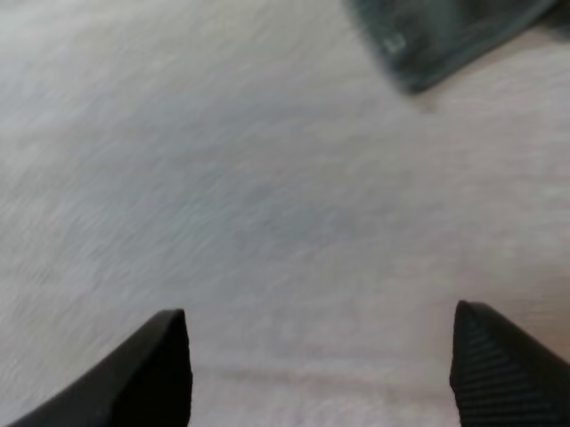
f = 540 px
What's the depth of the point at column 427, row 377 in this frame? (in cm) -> 35.1
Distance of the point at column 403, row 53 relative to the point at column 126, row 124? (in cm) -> 27.0
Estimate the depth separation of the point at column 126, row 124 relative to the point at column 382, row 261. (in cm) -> 14.1
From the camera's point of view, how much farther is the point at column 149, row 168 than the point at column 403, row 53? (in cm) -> 7.5
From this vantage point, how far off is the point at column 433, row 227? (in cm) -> 38.1
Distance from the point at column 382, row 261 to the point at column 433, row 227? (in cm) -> 4.3
